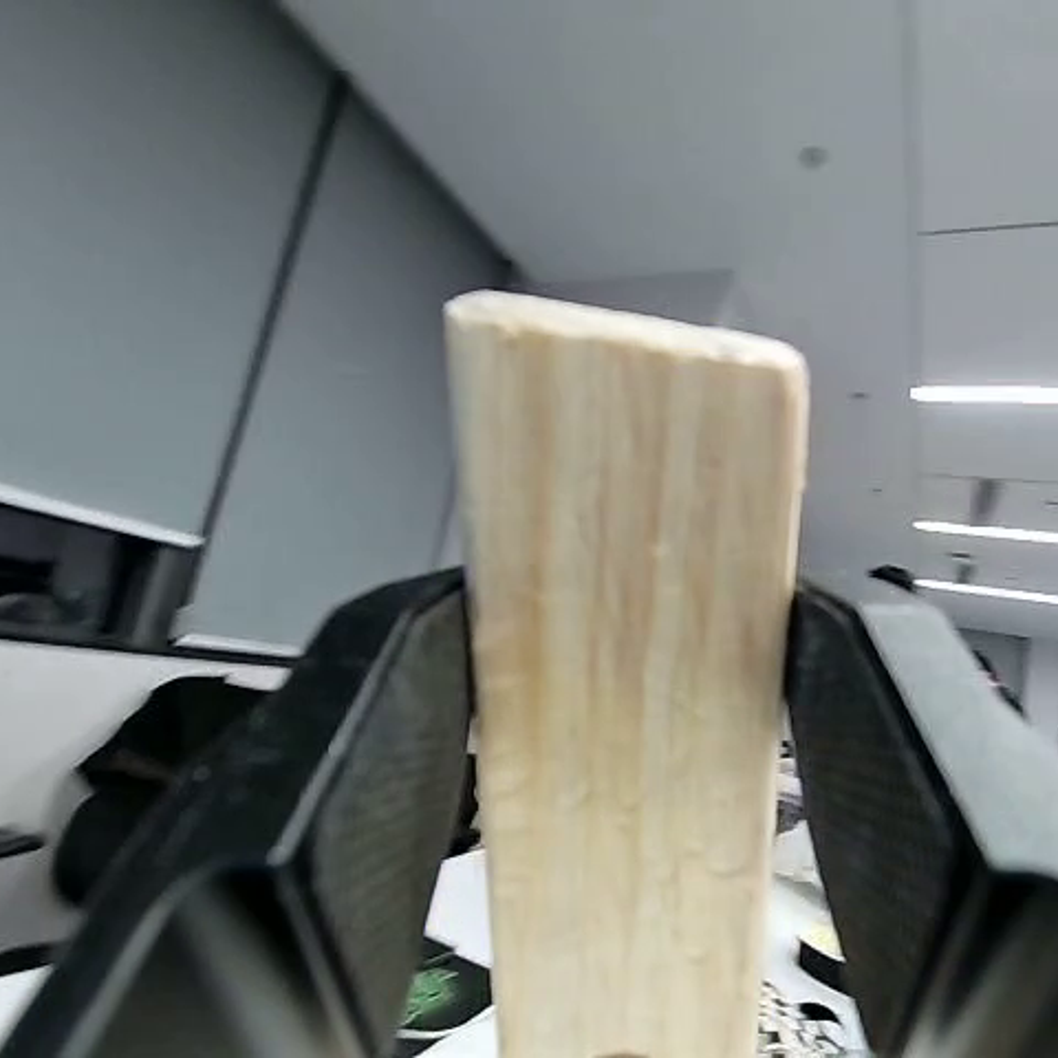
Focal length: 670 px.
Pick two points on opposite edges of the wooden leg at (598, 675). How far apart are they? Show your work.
True size: about 4.0 cm
Edge pixels: (477, 675), (781, 675)
Apparent size = 781 - 477 = 304 px
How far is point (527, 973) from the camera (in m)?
0.10
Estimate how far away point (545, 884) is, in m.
0.09
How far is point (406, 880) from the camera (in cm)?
6.8
